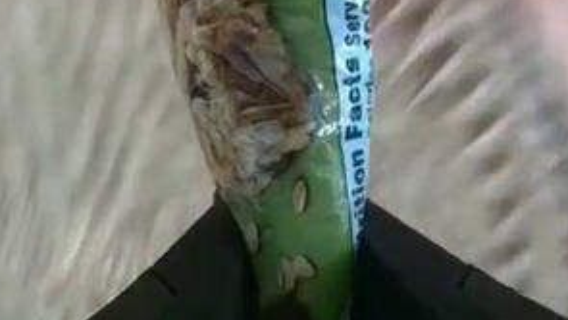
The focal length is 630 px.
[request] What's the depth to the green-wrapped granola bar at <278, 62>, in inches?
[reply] Estimated at 3.3 inches.
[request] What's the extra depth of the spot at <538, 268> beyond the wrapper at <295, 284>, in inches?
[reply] Depth difference is 5.9 inches.
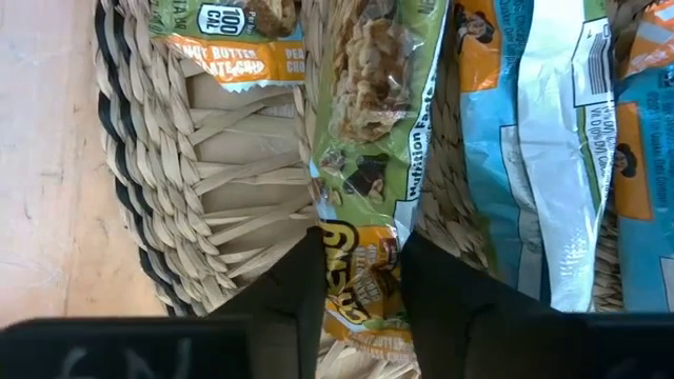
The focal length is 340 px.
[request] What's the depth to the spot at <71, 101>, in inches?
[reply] Estimated at 4.5 inches.
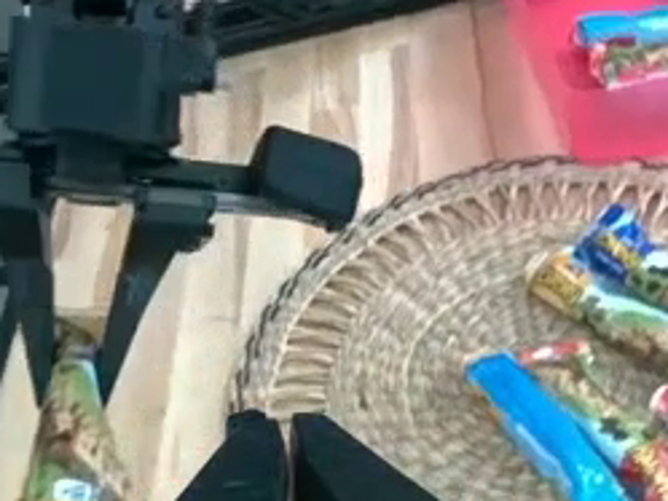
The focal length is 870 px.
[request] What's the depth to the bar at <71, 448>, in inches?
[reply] Estimated at 10.4 inches.
